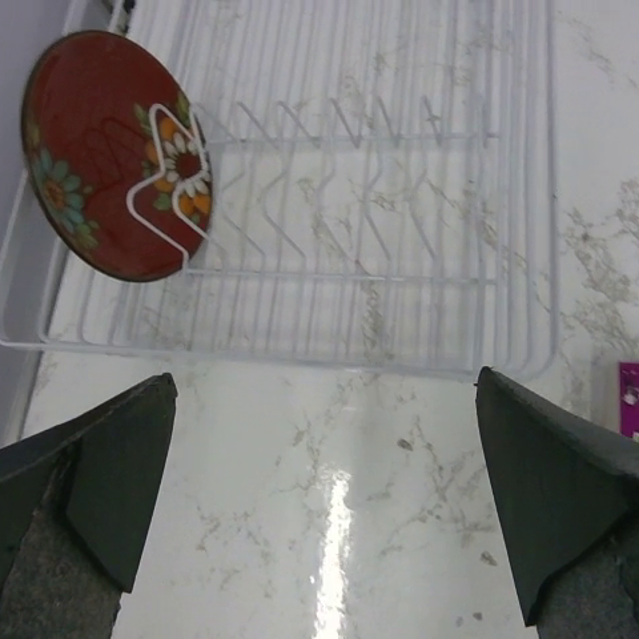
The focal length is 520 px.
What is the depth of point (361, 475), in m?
0.35
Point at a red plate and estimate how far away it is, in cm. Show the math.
Location: (113, 140)
Opposite edges: (86, 32), (145, 279)
Span in pixels = sqrt((145 - 86)**2 + (279 - 32)**2) = 254 px
True span ~ 15.1 cm
Distance = focal length * true span / span in pixels = 520 * 15.1 / 254 = 30.9 cm
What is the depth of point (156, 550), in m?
0.36
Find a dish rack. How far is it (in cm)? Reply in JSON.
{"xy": [380, 133], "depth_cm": 41.1}
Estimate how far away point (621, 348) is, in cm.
33.9
